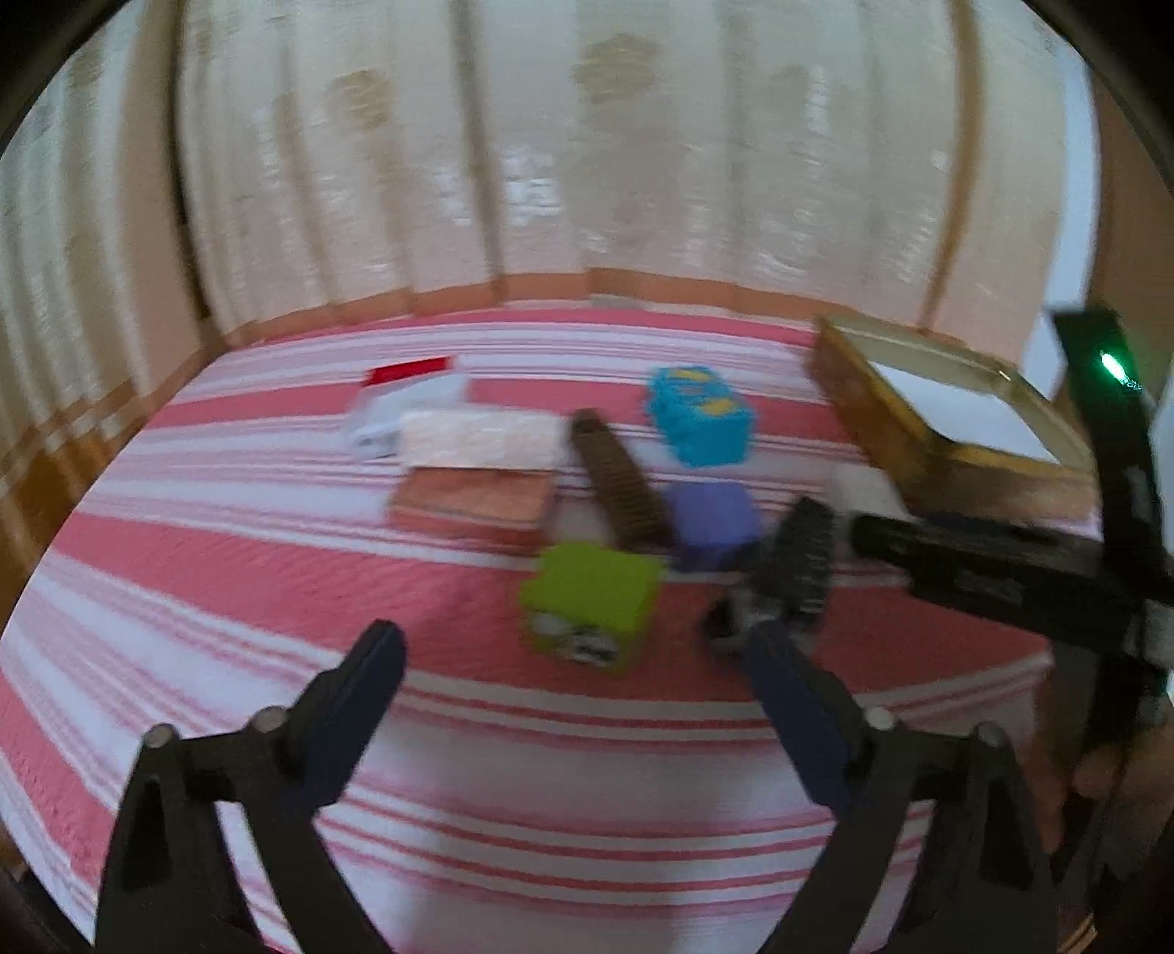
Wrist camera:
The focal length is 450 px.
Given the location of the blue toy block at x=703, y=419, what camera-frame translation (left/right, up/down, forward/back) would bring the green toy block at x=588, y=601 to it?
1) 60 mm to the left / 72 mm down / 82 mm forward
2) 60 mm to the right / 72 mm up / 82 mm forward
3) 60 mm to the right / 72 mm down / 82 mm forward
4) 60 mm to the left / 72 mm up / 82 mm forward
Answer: 2
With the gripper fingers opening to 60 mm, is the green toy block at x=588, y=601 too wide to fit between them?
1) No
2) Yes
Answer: 1
